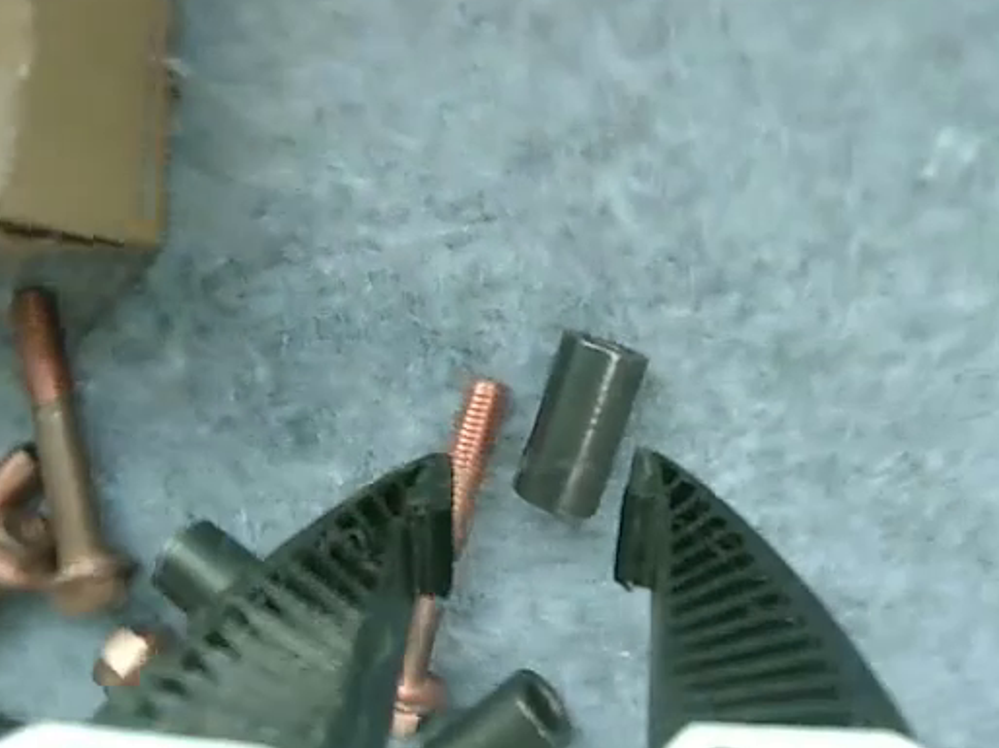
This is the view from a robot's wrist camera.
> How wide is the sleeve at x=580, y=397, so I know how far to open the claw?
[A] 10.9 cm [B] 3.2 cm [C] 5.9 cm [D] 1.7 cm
D
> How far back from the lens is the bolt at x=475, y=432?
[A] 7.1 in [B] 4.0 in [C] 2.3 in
A
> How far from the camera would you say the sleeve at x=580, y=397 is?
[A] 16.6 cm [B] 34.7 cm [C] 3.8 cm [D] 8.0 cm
A
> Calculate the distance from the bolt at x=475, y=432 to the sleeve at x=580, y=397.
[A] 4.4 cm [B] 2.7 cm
B
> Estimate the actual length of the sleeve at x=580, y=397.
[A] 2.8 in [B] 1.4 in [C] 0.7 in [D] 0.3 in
B
